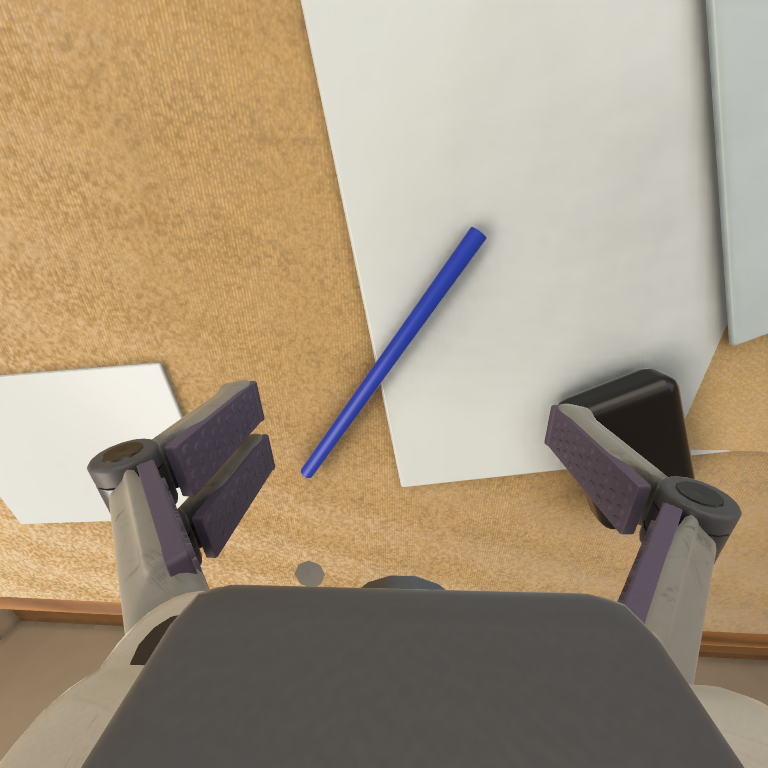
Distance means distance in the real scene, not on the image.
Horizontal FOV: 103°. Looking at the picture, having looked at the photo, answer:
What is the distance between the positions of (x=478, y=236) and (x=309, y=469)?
0.21 m

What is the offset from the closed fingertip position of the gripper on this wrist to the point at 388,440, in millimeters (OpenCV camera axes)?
(-4, 30, 123)

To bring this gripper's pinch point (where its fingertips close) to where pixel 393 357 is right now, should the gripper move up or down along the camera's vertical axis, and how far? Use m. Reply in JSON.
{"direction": "up", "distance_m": 0.036}

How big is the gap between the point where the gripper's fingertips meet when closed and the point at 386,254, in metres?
0.12

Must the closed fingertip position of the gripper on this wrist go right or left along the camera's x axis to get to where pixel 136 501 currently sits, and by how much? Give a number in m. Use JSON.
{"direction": "left", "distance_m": 0.061}

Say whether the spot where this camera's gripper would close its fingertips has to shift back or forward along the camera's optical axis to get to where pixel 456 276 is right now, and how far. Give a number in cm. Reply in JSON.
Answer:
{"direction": "forward", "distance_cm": 5.6}

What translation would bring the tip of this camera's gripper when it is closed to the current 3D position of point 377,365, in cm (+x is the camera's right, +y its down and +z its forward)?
(-1.3, -3.1, 8.1)

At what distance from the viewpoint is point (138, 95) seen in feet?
0.56

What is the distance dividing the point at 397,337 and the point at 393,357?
14 mm

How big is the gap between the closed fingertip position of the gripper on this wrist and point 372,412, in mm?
115

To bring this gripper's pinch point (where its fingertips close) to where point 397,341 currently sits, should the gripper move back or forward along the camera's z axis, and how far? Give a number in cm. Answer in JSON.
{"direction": "forward", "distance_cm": 7.3}

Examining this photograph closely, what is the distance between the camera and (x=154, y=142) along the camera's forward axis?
180mm

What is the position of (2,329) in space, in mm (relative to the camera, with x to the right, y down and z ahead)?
(-292, -42, 232)

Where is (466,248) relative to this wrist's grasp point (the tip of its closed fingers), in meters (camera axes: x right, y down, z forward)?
(0.040, -0.098, 0.048)

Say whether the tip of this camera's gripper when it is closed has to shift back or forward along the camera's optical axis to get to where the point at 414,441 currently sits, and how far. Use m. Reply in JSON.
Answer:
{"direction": "forward", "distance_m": 0.116}

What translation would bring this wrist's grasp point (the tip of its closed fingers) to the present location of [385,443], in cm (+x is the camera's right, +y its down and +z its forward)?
(-0.7, 3.3, 12.4)

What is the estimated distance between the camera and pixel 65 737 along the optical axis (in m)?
0.03

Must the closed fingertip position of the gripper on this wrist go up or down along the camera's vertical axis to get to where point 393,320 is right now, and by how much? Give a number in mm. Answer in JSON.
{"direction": "up", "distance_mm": 61}

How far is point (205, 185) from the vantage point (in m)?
0.19
